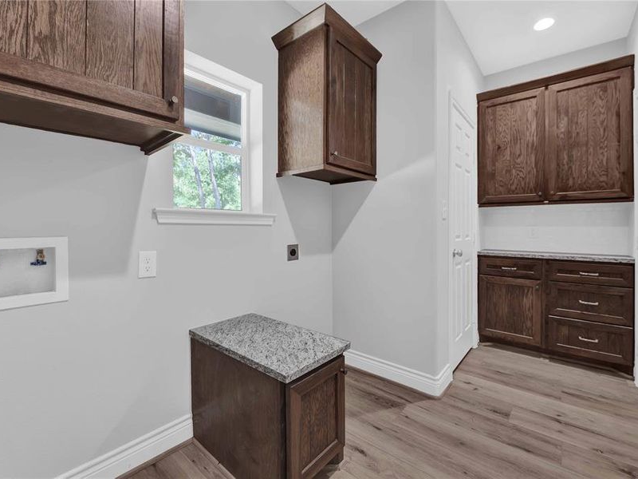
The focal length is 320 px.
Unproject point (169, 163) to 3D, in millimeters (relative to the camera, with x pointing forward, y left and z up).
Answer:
(1634, 783, 398)

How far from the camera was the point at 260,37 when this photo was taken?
2.09 m

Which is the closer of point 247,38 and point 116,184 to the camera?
point 116,184

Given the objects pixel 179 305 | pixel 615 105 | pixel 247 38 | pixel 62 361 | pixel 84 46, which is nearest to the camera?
pixel 84 46

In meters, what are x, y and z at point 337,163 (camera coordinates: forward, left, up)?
(2.08, -0.12, 0.50)

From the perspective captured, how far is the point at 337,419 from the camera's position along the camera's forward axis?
153 centimetres

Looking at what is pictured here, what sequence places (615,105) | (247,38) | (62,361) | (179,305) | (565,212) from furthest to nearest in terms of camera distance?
(565,212), (615,105), (247,38), (179,305), (62,361)

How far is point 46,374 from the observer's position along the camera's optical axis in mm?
1260

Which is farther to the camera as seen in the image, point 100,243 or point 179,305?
point 179,305

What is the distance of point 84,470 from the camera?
1360mm

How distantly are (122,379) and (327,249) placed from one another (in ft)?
5.58

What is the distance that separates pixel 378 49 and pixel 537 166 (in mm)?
1890

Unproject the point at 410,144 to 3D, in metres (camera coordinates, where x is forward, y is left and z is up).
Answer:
(2.31, -0.66, 0.69)

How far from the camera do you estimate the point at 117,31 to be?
3.60 feet

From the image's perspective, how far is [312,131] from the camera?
2.03 meters

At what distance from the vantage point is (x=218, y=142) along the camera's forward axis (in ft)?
6.59

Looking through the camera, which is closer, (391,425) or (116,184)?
(116,184)

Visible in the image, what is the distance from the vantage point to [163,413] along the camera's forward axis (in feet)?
5.36

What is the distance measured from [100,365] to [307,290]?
1425mm

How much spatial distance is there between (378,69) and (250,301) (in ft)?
6.53

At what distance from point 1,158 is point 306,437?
162 cm

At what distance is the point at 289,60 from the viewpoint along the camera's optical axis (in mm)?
2165

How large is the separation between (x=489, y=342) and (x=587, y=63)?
2.85 meters
